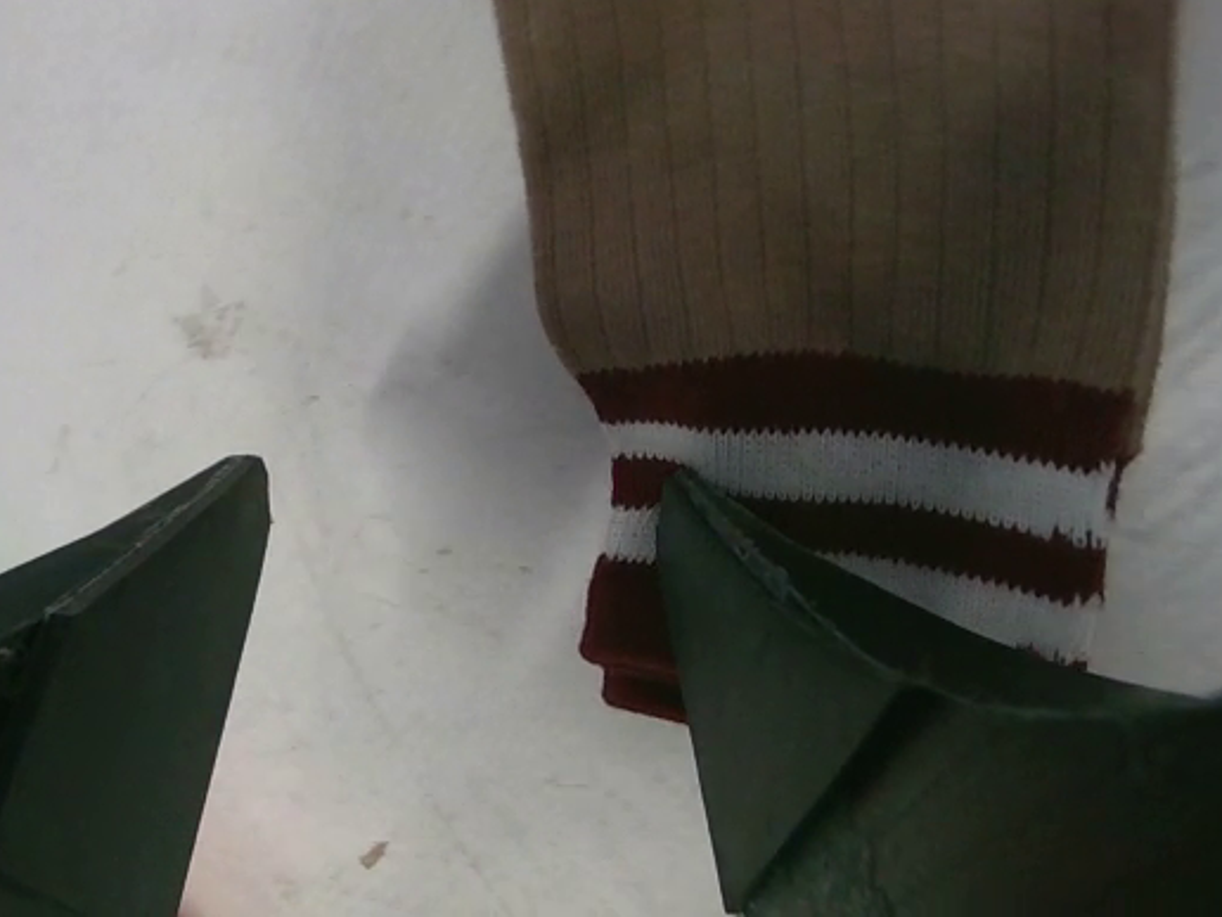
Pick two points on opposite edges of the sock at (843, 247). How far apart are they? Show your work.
Actual size ≈ 8.2 cm
Endpoints: (534, 247), (1166, 247)
Apparent size = 1166 − 534 = 632 px
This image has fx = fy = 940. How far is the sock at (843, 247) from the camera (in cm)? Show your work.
Depth = focal length × actual size / apparent size = 940 × 8.2 / 632 = 12.2 cm
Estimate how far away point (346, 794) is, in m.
0.217
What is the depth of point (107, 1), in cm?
17.5
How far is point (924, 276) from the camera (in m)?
0.120
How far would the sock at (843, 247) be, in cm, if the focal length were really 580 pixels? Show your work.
Depth = focal length × actual size / apparent size = 580 × 8.2 / 632 = 7.5 cm
